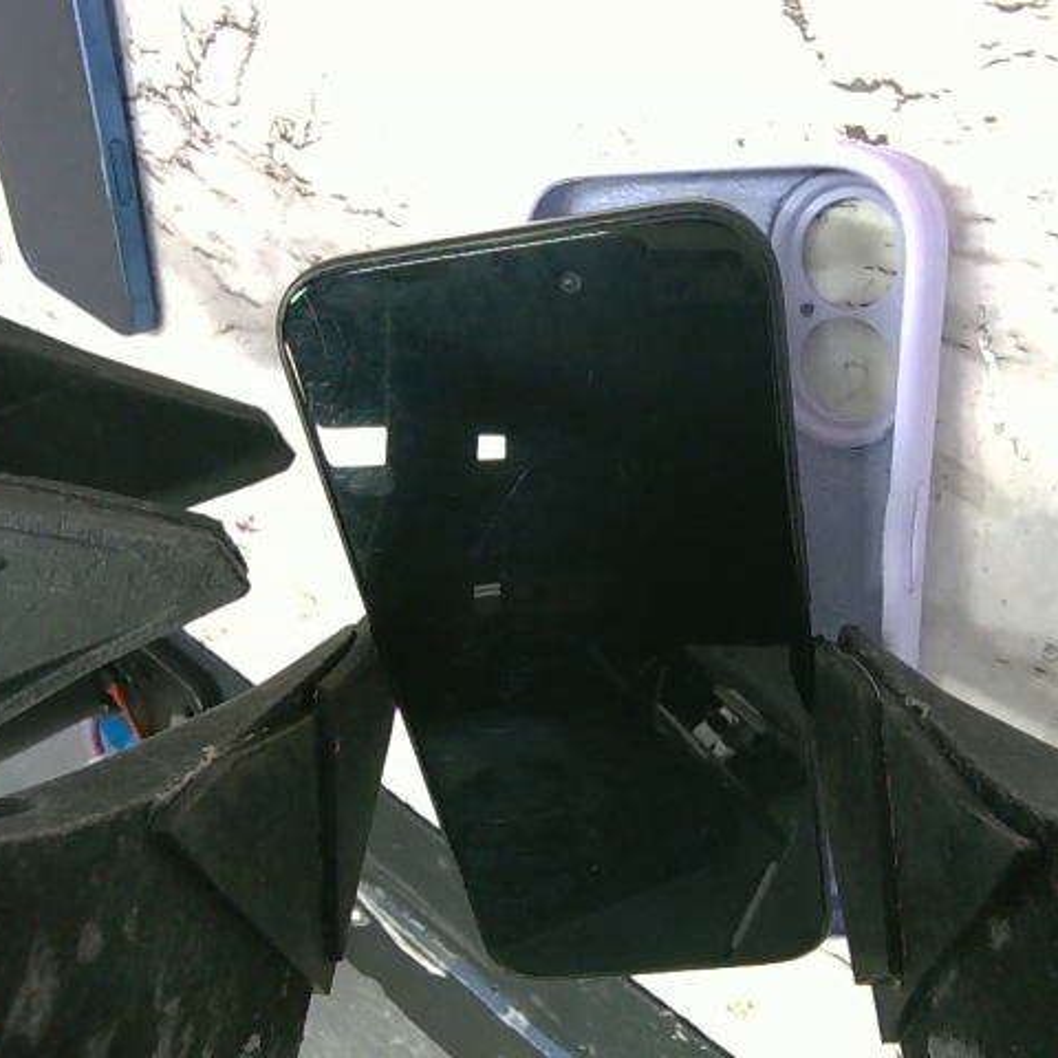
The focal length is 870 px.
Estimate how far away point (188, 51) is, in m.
0.21
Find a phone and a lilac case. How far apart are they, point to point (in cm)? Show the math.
Phone: at (543, 406), depth ≈ 12.3 cm
Lilac case: at (862, 452), depth ≈ 14.5 cm
Offset in the image plane ≈ 5.1 cm
Depth offset = 14.5 - 12.3 = 2.2 cm
Straight-line distance = √(offset in the image plane² + depth offset²) = √(5.1² + 2.2²) = 5.6 cm
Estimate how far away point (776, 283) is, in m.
0.12
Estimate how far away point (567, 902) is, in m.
0.16
